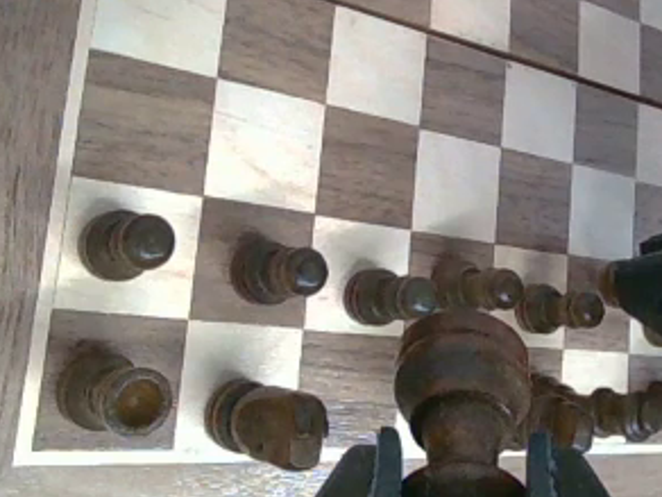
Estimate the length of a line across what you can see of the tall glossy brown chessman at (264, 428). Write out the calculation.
Real size ≈ 1.6 cm
Endpoints: (255, 457), (278, 388)
Apparent size = √((278 − 255)² + (457 − 388)²) = 73 px
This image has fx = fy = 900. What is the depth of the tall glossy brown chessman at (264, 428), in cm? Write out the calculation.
Depth = focal length × real size / apparent size = 900 × 1.6 / 73 = 19.7 cm
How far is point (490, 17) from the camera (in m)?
0.277
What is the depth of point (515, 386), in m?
0.111
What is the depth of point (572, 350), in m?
0.284
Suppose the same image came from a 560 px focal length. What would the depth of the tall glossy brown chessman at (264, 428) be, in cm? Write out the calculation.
Depth = focal length × real size / apparent size = 560 × 1.6 / 73 = 12.3 cm
